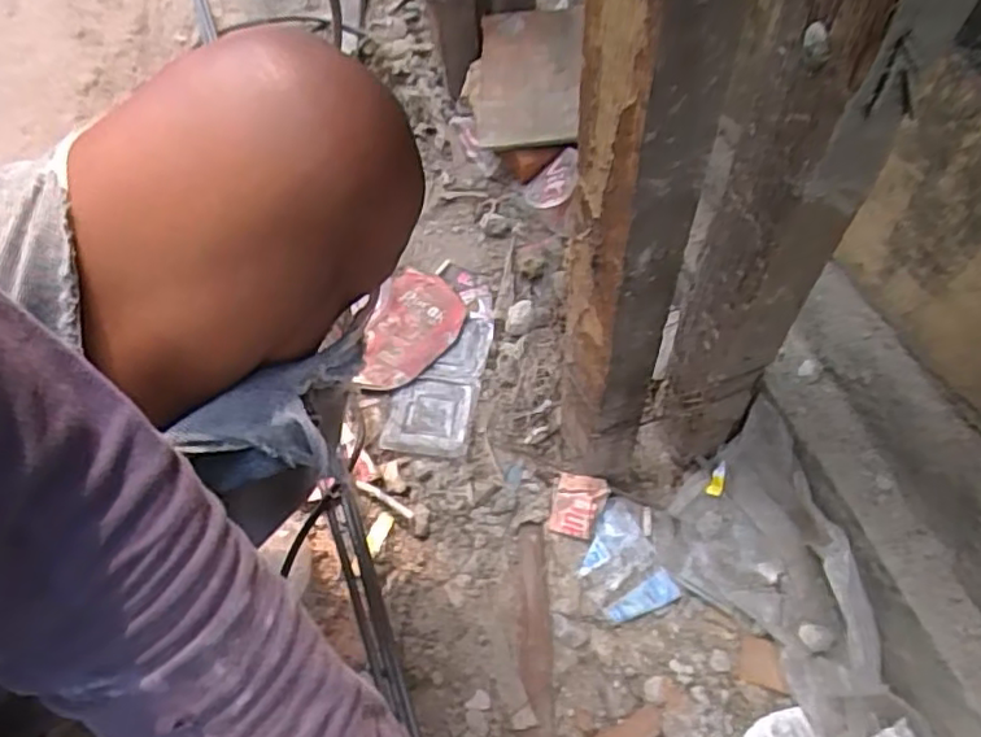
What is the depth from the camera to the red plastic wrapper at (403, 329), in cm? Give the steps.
Edge pixels: (433, 273), (385, 392)
Actual size across the view ≈ 12.6 cm
Apparent size = √((433 - 385)² + (392 - 273)²) = 128 px
Focal length ≈ 740 px
Depth = focal length · actual size / apparent size = 740 · 12.6 / 128 = 72.8 cm
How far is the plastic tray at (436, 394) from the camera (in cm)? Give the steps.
Edge pixels: (469, 319), (437, 458)
Actual size across the view ≈ 13.6 cm
Apparent size = √((469 - 437)² + (458 - 319)²) = 143 px
Depth = focal length · actual size / apparent size = 740 · 13.6 / 143 = 70.4 cm
